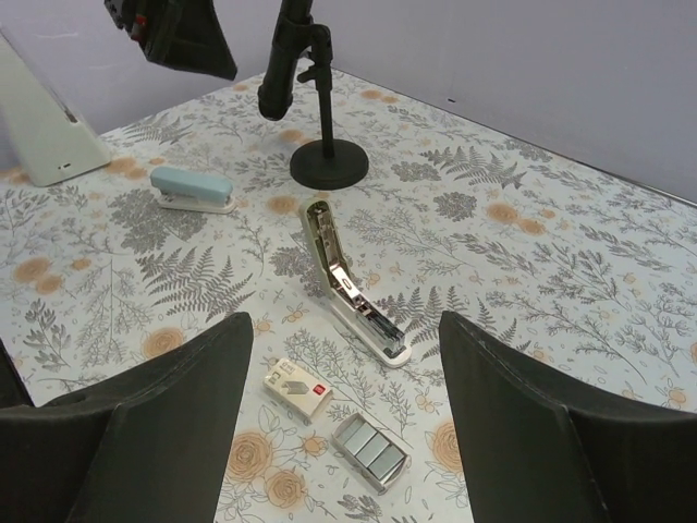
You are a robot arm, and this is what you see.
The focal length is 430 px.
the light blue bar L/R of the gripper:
Left
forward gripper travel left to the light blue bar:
0.332 m
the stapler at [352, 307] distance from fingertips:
0.266 m
